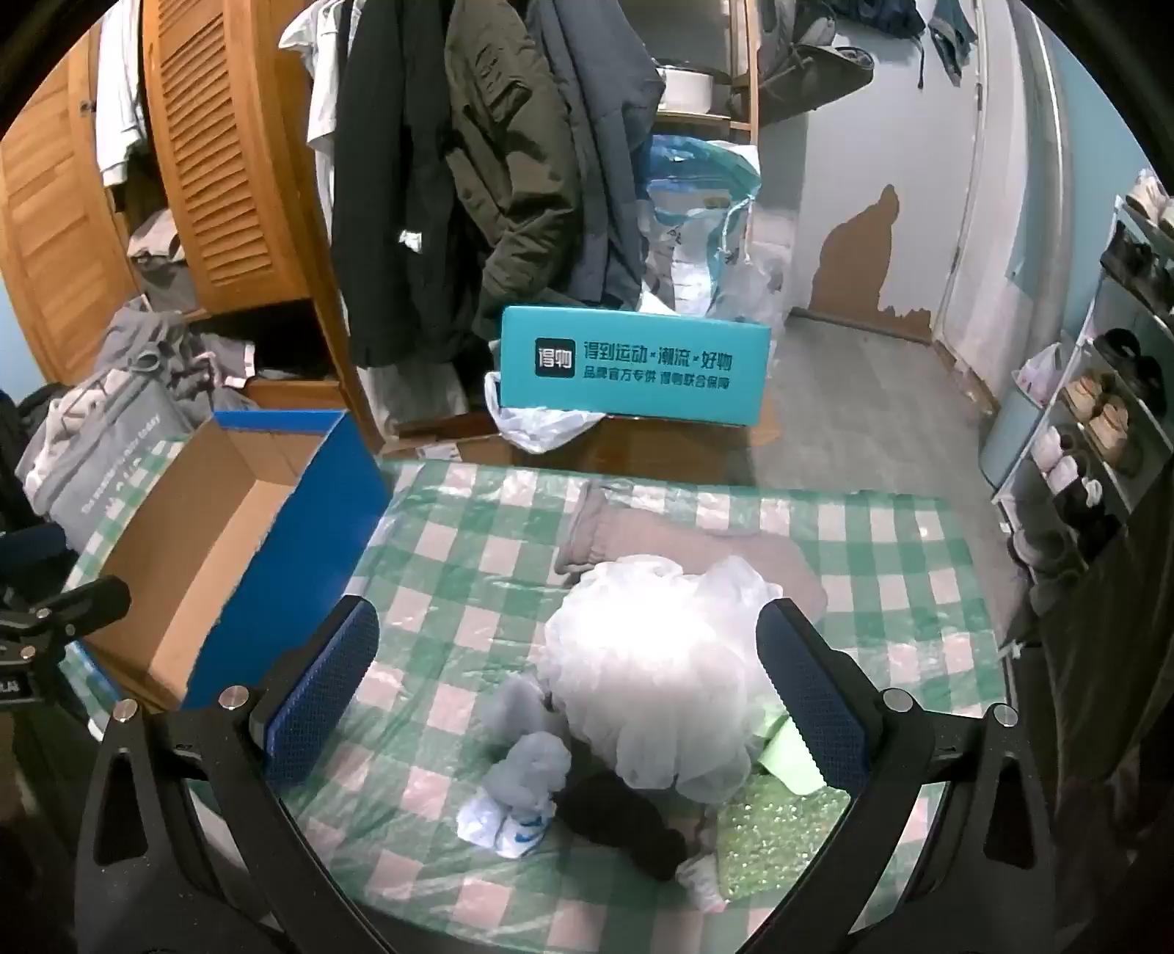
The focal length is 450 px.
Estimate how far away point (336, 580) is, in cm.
34.3
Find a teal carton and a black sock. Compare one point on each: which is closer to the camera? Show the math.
Teal carton: pixel (632, 368), depth: about 55.0 cm
Black sock: pixel (624, 815), depth: about 21.3 cm
Depths: 21.3 < 55.0
Closer: black sock
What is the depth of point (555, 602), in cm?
35.7
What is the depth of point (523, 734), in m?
0.245
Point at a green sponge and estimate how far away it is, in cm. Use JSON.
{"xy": [778, 823], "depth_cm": 18.3}
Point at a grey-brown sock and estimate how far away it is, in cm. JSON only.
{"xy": [624, 536], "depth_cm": 30.0}
